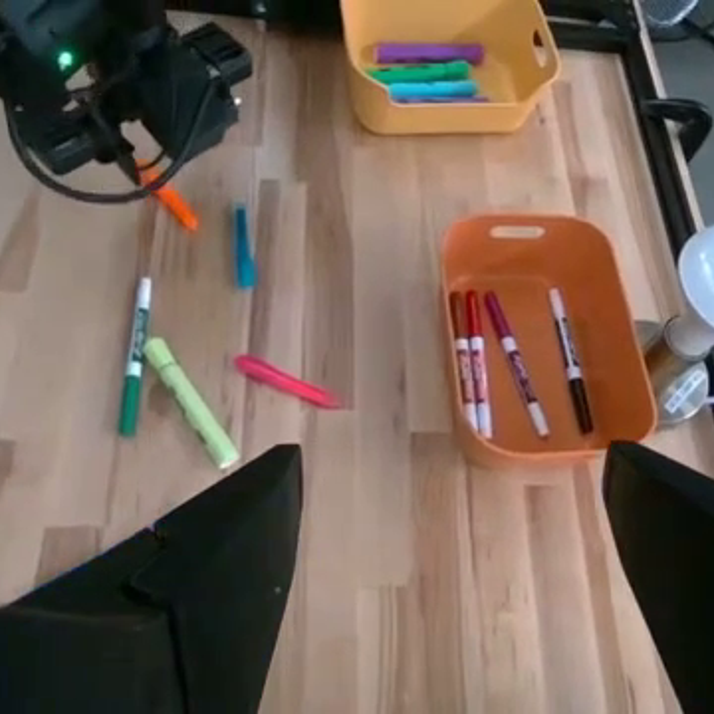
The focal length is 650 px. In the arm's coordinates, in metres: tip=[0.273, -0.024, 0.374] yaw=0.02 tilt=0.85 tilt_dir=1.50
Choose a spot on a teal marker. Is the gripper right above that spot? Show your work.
Teal marker: pixel (131, 399)
Going straight down, the gripper lands at: (354, 641)
Offset right in the picture ≈ -0.179 m
Offset up in the picture ≈ 0.167 m
Picture right, in the arm's axes = (cos(yaw), sin(yaw)) = (cos(0.02), sin(0.02)) = (1.000, 0.020)
Picture up, in the arm's axes = (-sin(yaw), cos(yaw)) = (-0.020, 1.000)
Move = offset right * picture right + offset up * picture up = -0.179 * (1.000, 0.020) + 0.167 * (-0.020, 1.000) = (-0.182, 0.163) m
Goal = tip + move = (0.273, -0.024) + (-0.182, 0.163) = (0.091, 0.139) m
Length of the move = sqrt((-0.182)^2 + 0.163^2) = 0.244 m
Lined up (within 0.02 m)? 0.244 >= 0.02, so no
